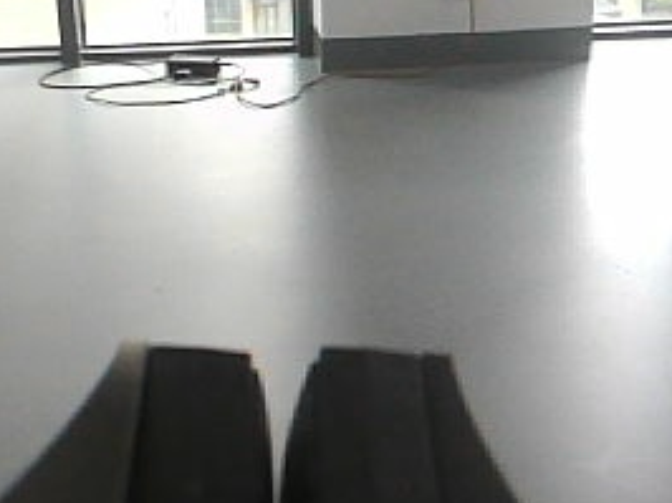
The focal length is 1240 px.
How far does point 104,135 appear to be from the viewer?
3.31m

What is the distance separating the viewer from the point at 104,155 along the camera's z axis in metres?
3.16

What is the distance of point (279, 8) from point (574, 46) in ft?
3.19

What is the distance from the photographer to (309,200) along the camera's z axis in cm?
282.5

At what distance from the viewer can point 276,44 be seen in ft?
13.72

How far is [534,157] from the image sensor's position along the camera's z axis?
309.9 cm

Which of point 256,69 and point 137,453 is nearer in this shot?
point 137,453

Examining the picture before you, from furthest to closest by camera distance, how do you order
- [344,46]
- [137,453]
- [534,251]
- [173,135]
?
1. [344,46]
2. [173,135]
3. [534,251]
4. [137,453]

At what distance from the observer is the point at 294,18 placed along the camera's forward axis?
4.15 meters

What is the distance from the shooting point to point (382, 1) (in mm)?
3853

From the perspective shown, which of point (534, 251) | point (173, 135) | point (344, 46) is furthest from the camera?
point (344, 46)

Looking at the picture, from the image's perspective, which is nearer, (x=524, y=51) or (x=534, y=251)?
(x=534, y=251)

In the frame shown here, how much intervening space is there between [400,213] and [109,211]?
2.130ft

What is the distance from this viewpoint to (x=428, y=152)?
313.0 centimetres

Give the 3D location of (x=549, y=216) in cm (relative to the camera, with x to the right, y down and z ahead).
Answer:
(45.5, -7.9, 273.1)

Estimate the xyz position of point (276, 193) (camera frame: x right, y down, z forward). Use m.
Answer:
(-0.138, -0.135, 2.881)

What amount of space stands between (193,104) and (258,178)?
2.303ft

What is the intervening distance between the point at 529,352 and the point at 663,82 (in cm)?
180.6

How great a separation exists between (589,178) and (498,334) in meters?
0.86

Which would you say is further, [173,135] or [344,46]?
[344,46]

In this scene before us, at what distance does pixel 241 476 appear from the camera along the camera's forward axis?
0.10 m

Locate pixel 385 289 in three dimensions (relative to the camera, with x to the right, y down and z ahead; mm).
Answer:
(91, 70, 2385)

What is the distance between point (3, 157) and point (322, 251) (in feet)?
3.42
